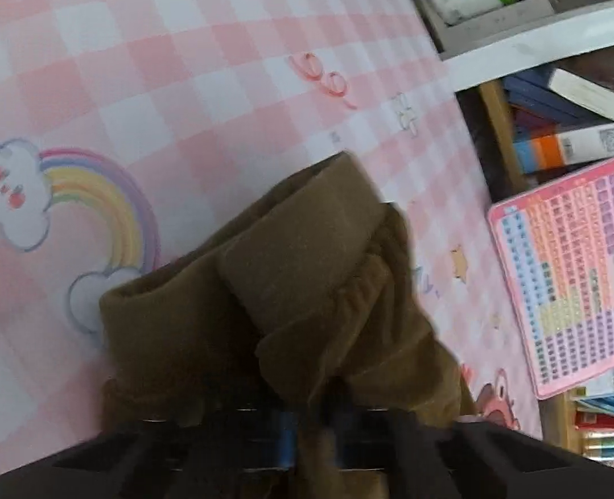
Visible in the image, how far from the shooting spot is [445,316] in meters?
0.327

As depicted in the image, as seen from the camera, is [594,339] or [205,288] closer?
[205,288]

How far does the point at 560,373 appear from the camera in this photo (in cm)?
50.5

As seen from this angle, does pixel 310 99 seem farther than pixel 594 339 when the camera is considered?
No

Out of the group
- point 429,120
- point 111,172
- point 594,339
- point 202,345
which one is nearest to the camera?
point 202,345

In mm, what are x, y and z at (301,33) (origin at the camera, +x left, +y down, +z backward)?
(4, -140, -250)

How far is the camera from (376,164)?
285 mm

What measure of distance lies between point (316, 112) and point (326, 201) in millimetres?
136

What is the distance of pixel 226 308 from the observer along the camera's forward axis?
0.414ft

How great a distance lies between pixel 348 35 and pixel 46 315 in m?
0.277

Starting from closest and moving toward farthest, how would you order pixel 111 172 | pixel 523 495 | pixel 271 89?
pixel 523 495, pixel 111 172, pixel 271 89

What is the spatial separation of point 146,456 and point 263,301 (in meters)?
0.056

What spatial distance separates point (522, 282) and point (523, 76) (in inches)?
10.40

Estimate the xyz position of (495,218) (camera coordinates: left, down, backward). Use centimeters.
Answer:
(-20.8, -3.8, -43.9)

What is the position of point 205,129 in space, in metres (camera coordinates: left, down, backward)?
(0.046, -0.054, -0.182)

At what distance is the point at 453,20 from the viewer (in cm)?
47.0

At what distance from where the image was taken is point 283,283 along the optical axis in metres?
0.118

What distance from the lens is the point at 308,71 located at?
247 millimetres

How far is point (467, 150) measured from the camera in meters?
0.438

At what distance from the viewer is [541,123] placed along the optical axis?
473mm

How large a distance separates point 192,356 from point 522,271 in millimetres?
443

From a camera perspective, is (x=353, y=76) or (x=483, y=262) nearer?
(x=353, y=76)

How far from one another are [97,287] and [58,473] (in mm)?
83
